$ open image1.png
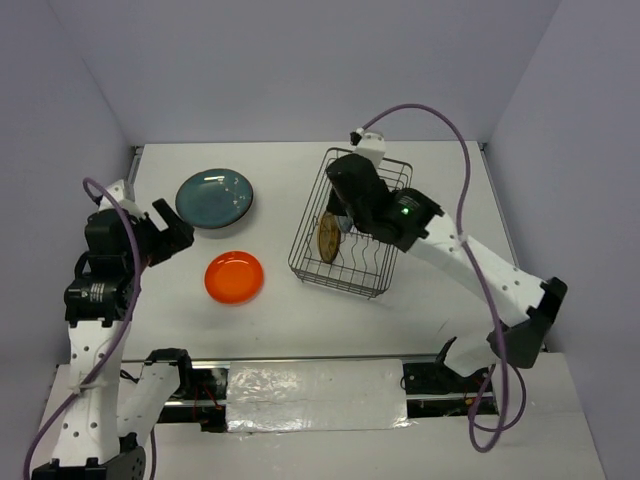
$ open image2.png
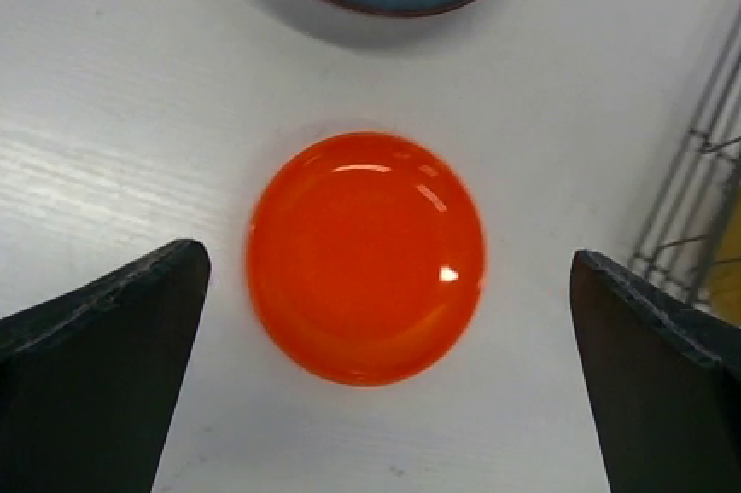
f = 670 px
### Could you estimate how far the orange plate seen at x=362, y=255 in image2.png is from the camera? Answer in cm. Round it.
41

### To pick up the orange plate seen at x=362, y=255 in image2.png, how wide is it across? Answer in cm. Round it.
15

